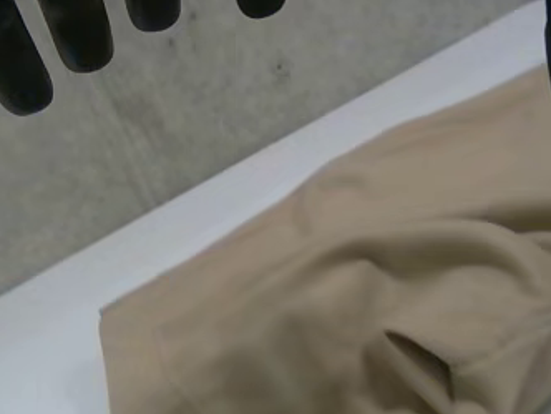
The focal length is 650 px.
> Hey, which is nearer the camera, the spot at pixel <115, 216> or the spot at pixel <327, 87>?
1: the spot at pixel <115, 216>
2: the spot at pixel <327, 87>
1: the spot at pixel <115, 216>
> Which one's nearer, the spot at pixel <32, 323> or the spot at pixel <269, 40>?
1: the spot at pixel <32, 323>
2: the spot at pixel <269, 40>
1: the spot at pixel <32, 323>
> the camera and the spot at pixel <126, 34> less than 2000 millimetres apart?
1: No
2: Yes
2: Yes
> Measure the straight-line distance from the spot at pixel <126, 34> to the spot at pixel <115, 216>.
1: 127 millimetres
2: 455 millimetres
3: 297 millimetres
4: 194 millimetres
4: 194 millimetres
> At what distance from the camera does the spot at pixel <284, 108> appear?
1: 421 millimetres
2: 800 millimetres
2: 800 millimetres
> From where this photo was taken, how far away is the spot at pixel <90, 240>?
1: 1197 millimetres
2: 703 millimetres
2: 703 millimetres
